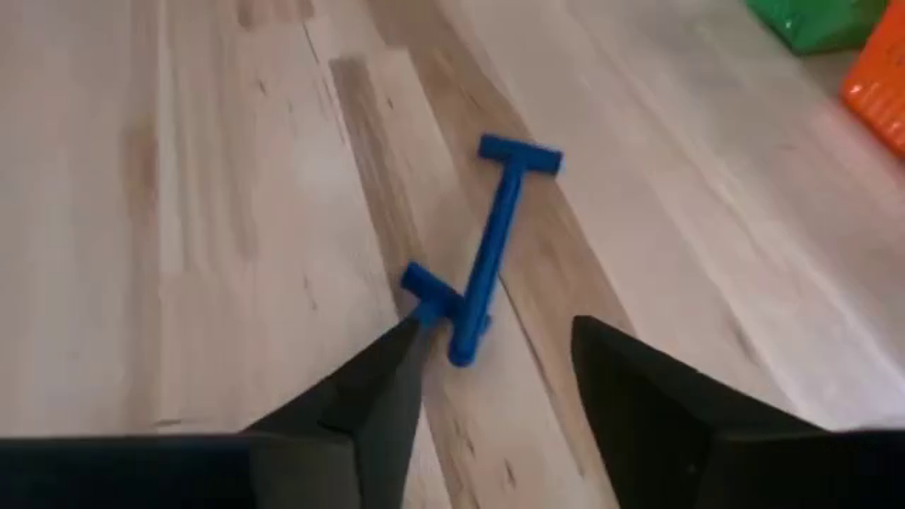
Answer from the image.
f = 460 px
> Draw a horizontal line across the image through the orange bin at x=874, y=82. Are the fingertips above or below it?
Below
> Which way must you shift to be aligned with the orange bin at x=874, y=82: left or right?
Right
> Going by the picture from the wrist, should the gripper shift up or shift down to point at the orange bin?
Up
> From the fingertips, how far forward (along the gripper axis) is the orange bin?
15.5 centimeters
